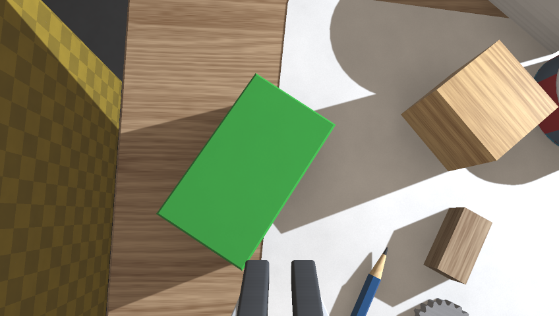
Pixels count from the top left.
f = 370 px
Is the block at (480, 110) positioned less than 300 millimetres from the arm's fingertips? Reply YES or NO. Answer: YES
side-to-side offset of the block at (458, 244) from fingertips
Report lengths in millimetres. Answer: 123 right
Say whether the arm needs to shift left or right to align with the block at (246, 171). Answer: left
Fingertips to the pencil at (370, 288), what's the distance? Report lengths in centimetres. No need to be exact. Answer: 17
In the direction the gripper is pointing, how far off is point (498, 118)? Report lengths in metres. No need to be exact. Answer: 0.13
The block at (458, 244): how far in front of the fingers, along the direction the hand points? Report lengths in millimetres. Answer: 133
